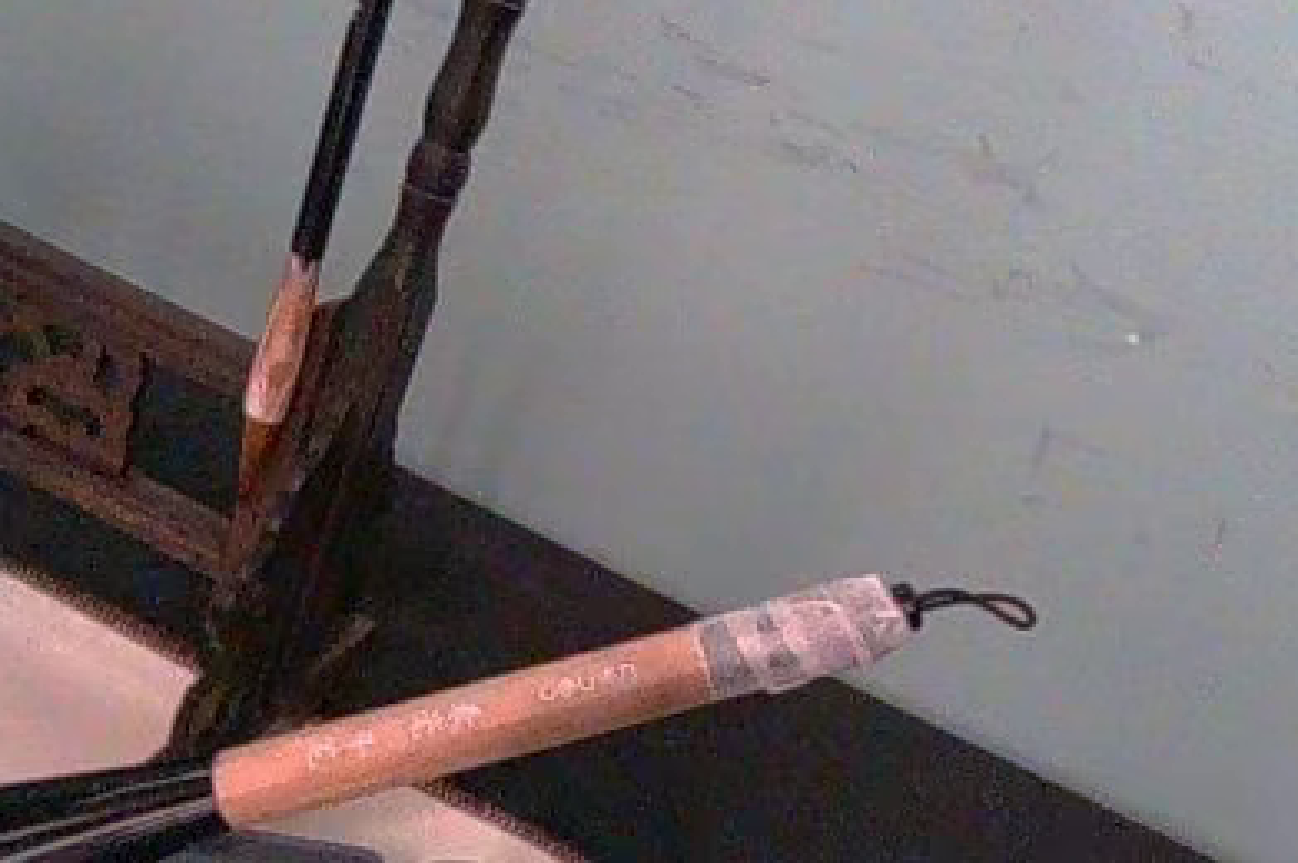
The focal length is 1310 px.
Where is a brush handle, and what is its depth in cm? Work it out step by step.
Pixel: (768, 648)
Edge pixels: (216, 799), (900, 610)
Size in the image = √((900 - 216)² + (799 - 610)²) = 710 px
Physical size ≈ 11.6 cm
Depth = focal length × physical size / size in the image = 1310 × 11.6 / 710 = 21.4 cm
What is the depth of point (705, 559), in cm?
48.3
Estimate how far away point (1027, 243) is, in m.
0.41
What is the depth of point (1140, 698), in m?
0.46
